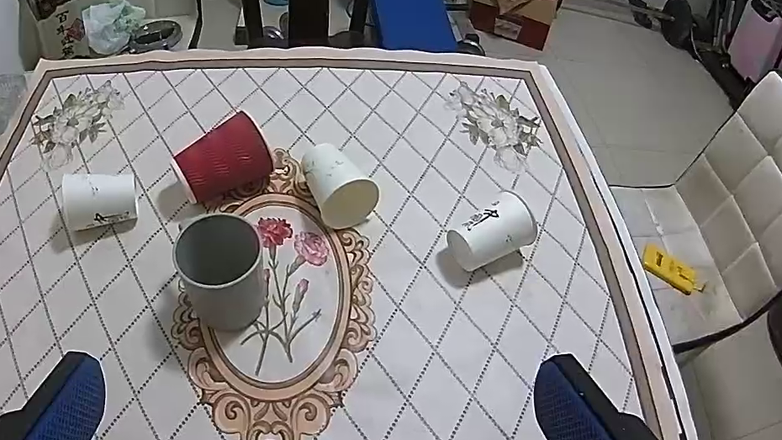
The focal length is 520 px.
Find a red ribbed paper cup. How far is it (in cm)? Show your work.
Position in the image: (224, 168)
Endpoints: (187, 185), (264, 139)
Apparent span = sqrt((264 - 187)**2 + (185 - 139)**2) = 90 px
Real span ~ 10.5 cm
Depth = focal length * real span / apparent span = 520 * 10.5 / 90 = 60.7 cm
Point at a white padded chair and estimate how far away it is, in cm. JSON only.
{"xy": [760, 193], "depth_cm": 81.3}
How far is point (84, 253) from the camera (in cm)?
58.4
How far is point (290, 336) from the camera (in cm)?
52.7
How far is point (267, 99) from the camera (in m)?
0.764
